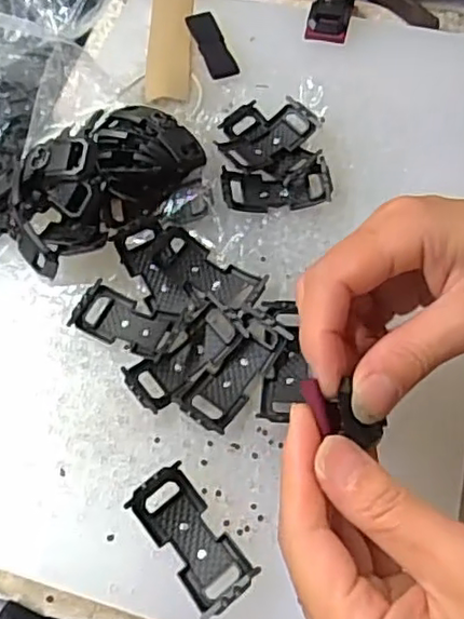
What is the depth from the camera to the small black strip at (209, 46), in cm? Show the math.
Edge pixels: (195, 13), (228, 78)
Physical size parallel to the image plane ~ 4.6 cm
Size in pixels = sqrt((228 - 195)**2 + (78 - 13)**2) = 73 px
Focal length ~ 680 px
Distance from the camera = focal length * physical size / size in pixels = 680 * 4.6 / 73 = 42.8 cm
